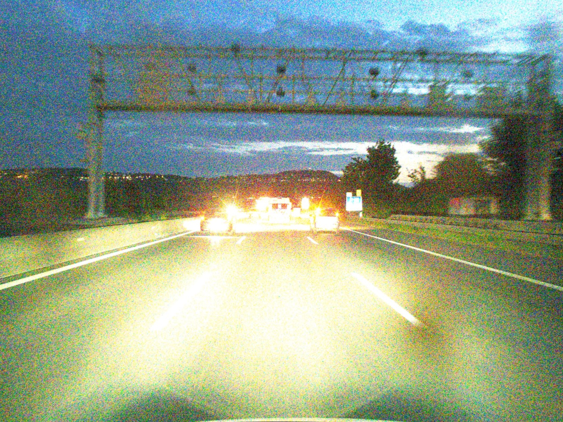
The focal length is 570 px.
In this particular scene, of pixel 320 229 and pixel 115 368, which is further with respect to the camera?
pixel 320 229

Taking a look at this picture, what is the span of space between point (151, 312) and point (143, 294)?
173 cm

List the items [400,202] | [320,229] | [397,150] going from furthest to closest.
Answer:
[397,150], [400,202], [320,229]

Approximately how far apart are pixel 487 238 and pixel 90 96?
18.0 metres

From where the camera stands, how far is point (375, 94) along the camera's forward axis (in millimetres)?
22320

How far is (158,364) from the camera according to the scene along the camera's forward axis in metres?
5.56

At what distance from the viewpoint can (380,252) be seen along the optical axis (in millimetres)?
21078

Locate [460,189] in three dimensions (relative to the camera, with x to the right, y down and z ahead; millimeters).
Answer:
(14140, -1654, 45104)

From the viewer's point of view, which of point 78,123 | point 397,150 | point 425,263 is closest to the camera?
point 425,263

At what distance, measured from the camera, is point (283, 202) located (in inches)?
1998

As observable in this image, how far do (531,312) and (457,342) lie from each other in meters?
2.92

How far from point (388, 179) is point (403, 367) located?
74.1m

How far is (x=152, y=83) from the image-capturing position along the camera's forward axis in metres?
22.7

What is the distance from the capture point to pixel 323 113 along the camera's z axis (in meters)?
23.8

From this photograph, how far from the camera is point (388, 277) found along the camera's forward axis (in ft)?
42.8

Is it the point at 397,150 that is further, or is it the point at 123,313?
the point at 397,150

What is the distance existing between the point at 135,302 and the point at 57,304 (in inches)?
46.9

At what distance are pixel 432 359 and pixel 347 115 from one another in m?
18.8

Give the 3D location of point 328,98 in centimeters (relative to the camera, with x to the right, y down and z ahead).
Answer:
(185, -426, 2262)

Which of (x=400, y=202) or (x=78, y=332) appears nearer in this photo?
(x=78, y=332)

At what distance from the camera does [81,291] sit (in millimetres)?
10167

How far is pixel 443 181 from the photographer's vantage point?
48873mm

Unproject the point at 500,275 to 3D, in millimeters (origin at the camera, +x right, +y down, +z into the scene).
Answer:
(5322, 1502, 13857)
